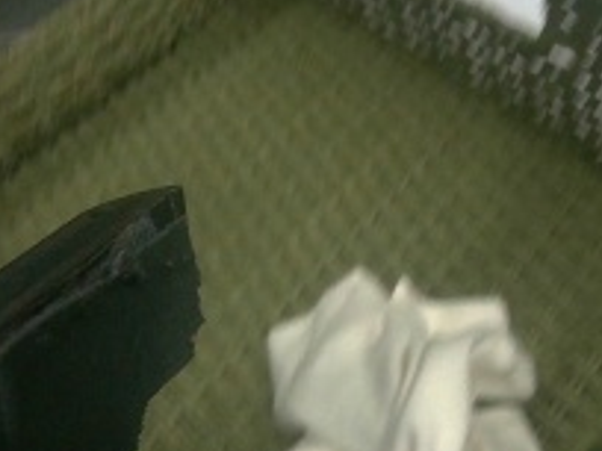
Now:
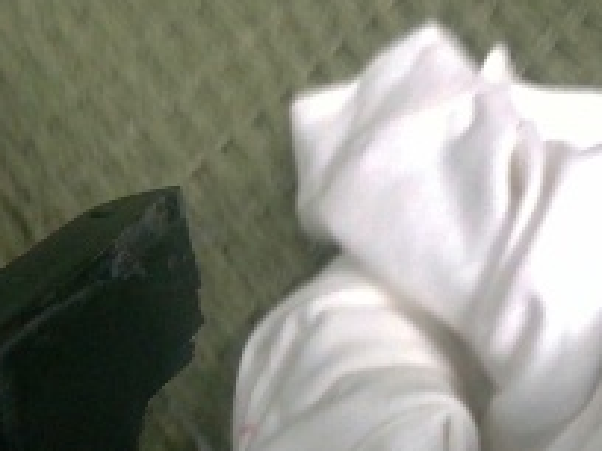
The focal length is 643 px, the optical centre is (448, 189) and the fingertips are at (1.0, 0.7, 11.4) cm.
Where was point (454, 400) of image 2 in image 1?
out of view
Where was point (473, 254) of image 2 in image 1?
[381, 414]
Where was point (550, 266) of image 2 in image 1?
[421, 410]
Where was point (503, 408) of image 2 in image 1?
out of view
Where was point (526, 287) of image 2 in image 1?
[407, 424]
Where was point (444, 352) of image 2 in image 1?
out of view
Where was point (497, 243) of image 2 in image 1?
[393, 402]
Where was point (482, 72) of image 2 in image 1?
[392, 297]
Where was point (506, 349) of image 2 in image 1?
out of view
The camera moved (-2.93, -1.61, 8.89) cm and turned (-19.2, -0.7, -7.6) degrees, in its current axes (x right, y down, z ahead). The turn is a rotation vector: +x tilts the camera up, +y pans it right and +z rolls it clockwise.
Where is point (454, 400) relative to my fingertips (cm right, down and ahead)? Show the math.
Match in image 1: out of view, so can't triangulate
Depth by eye ≈ 12.3 cm
Right of the camera = (x - centre x) * depth / focal length = (454 - 448) * 12.3 / 643 = 0.1 cm
Down from the camera = (y - centre y) * depth / focal length = (400 - 189) * 12.3 / 643 = 4.0 cm
Offset = (right, down, depth) - fingertips = (0.1, 4.0, 12.3) - (1.0, 0.7, 11.4) = (-0.9, 3.3, 0.9) cm
If I closed now, would that point be between the fingertips? no
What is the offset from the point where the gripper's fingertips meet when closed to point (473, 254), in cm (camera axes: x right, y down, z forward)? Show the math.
Match in image 1: (381, 414)
Lens distortion: small
Without the rotation = (381, 414) rotated by (19.2, 0.7, 7.6) degrees = (379, 181)
Parallax in x = 379 - 473 = -94 px
Pixels from centre = 379 - 448 = -69 px
Depth = (focal length * move right - pixels from centre * move ahead) / parallax = (643 * (-2.93) - (-69) * 8.89) / (-94) = (-1883.99 - (-613.41)) / (-94) = -1270.58 / (-94) = 13.5 cm
Right of the camera = (x - centre x) * depth / focal length = (473 - 448) * 13.5 / 643 = 0.5 cm
Down from the camera = (y - centre y) * depth / focal length = (254 - 189) * 13.5 / 643 = 1.4 cm
Offset = (right, down, depth) - fingertips = (0.5, 1.4, 13.5) - (1.0, 0.7, 11.4) = (-0.5, 0.7, 2.1) cm
If I closed now, would that point be between the fingertips? no
